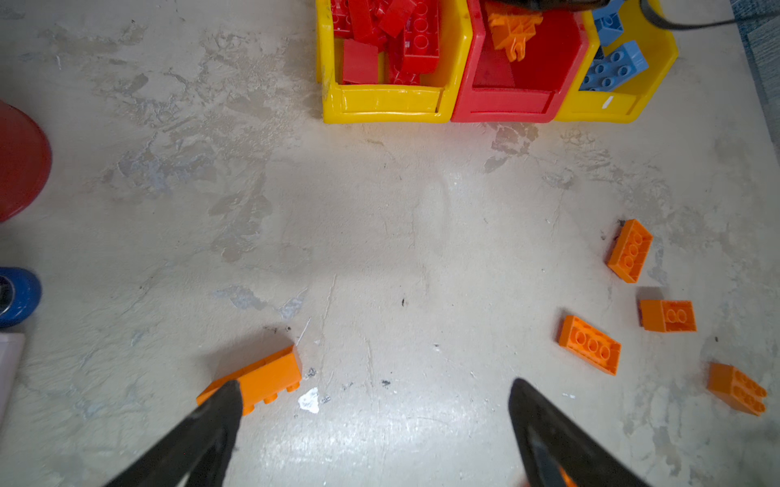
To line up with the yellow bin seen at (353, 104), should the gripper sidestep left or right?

left

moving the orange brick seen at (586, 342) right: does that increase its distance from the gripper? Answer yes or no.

yes

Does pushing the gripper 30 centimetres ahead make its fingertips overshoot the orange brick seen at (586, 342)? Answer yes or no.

yes

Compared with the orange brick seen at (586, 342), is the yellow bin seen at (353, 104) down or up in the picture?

up

